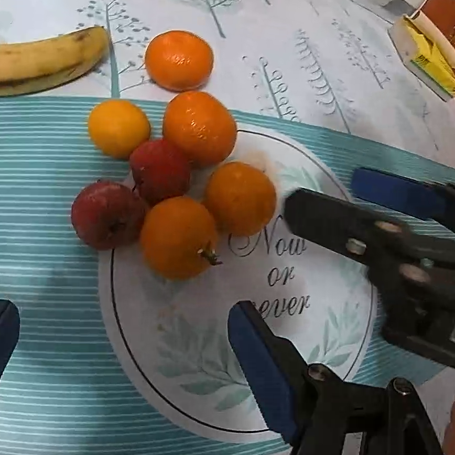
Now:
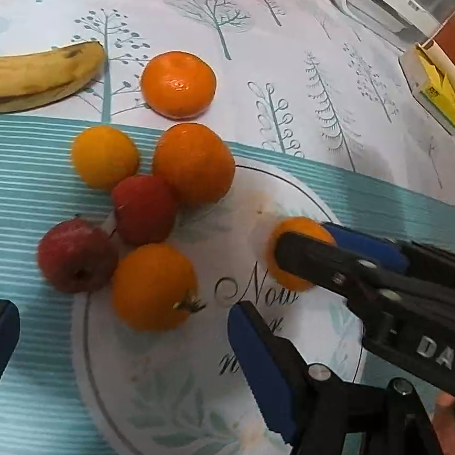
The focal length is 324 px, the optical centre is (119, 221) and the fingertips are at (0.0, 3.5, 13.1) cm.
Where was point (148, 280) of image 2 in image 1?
[171, 227]
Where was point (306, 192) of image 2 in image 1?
[305, 152]
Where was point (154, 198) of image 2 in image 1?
[168, 159]
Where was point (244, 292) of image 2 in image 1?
[255, 245]
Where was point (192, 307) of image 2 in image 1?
[211, 260]
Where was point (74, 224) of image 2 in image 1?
[102, 183]
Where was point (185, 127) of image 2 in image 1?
[190, 95]
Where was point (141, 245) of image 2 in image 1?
[162, 199]
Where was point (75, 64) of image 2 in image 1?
[83, 47]
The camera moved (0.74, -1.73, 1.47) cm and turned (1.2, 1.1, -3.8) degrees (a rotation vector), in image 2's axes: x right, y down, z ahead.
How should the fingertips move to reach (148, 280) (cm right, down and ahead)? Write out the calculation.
In image 1: (171, 227)
Lens distortion: small
Without the rotation = (171, 227) rotated by (-1.2, -1.1, 3.8) degrees = (164, 237)
Disparity in y = 237 - 280 = -43 px
Pixels from centre = 237 - 221 = 16 px
Depth = (focal length * move down - pixels from centre * move ahead) / disparity = (324 * (-1.73) - 16 * 1.47) / (-43) = (-560.52 - 23.52) / (-43) = -584.04 / (-43) = 13.6 cm
Right of the camera = (x - centre x) * depth / focal length = (148 - 119) * 13.6 / 324 = 1.2 cm
Down from the camera = (y - centre y) * depth / focal length = (280 - 221) * 13.6 / 324 = 2.5 cm
Offset = (right, down, depth) - fingertips = (1.2, 2.5, 13.6) - (0.0, 3.5, 13.1) = (1.2, -1.0, 0.5) cm
Between the fingers? maybe
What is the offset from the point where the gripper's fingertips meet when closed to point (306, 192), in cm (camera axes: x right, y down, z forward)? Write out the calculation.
In image 1: (305, 152)
Lens distortion: too large to triangulate
Depth by eye ≈ 20.1 cm
Right of the camera ≈ 13.2 cm
Down from the camera ≈ -2.1 cm
Offset = (right, down, depth) - fingertips = (13.2, -2.1, 20.1) - (0.0, 3.5, 13.1) = (13.2, -5.6, 7.0) cm
Between the fingers? no
